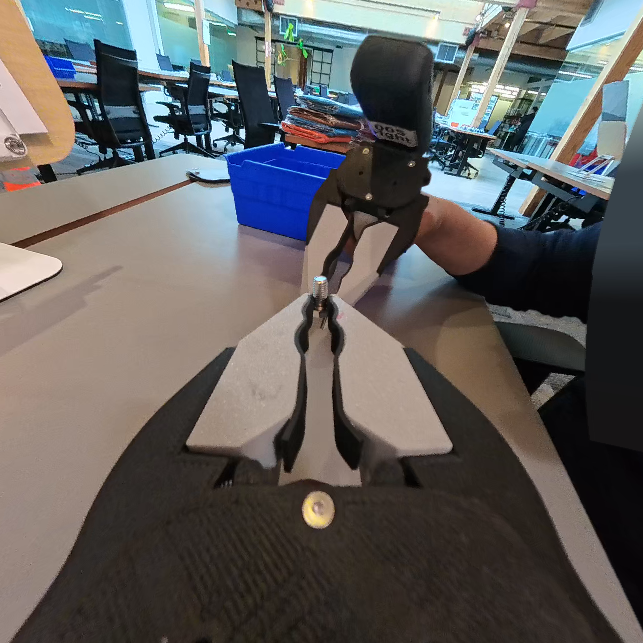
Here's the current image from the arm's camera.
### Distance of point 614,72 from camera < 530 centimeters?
Yes.

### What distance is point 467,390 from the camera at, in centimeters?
Around 25.2 centimeters.

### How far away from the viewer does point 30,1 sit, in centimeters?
396.2 centimeters.

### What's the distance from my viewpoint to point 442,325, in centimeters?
32.5 centimeters or so.

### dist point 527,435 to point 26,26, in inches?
The distance is about 21.4 inches.

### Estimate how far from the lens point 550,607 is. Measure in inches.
Looks like 1.5 inches.

